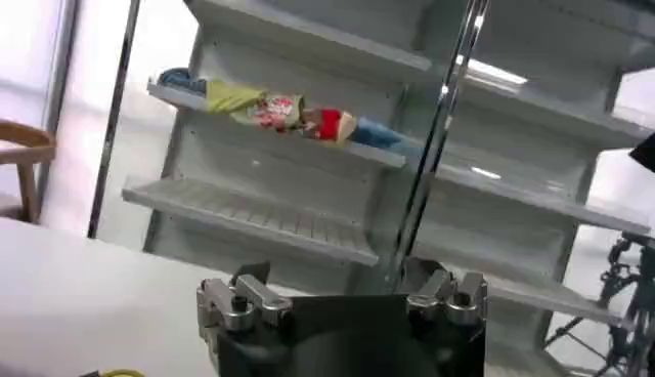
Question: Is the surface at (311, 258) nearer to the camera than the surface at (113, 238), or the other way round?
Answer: the surface at (113, 238)

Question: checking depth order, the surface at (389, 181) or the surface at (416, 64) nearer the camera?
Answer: the surface at (416, 64)

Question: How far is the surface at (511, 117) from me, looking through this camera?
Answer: 1.35 m

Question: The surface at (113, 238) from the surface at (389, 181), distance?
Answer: 1.04 m

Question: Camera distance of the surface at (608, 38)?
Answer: 1.14 m

